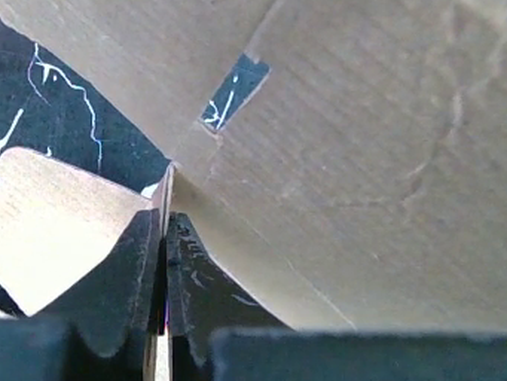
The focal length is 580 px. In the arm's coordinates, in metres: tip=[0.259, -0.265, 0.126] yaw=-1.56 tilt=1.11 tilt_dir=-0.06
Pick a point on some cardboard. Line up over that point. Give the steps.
Cardboard: pixel (428, 168)
Where the gripper would land: (126, 256)
Gap right in the image ≈ 0.026 m
Gap up in the image ≈ 0.001 m
Image right, in the arm's axes = (cos(yaw), sin(yaw)) = (cos(-1.56), sin(-1.56)) = (0.011, -1.000)
Image up, in the arm's axes = (-sin(yaw), cos(yaw)) = (1.000, 0.011)
Move = gap right · image right + gap up · image up = 0.026 · (0.011, -1.000) + 0.001 · (1.000, 0.011) = (0.001, -0.026) m
Goal = tip + move = (0.259, -0.265) + (0.001, -0.026) = (0.260, -0.291) m
Length of the move = √(0.001² + (-0.026)²) = 0.026 m
Lined up before moving (within 0.02 m)? 0.026 ≥ 0.02, so no
